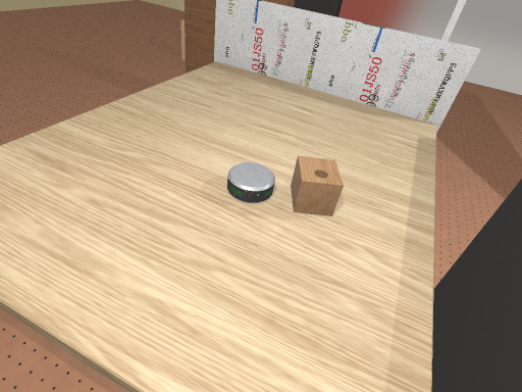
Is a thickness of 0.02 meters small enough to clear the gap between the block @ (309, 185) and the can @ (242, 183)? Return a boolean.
True

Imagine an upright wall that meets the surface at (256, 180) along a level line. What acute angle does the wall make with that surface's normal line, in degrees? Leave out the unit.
0

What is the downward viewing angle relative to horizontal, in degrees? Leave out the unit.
38

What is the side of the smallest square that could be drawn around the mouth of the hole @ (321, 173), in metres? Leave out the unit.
0.02

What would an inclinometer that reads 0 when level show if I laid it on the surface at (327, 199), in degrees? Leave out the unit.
90

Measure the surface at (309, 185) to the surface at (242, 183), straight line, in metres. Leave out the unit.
0.11

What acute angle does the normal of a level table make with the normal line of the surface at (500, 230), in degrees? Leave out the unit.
90

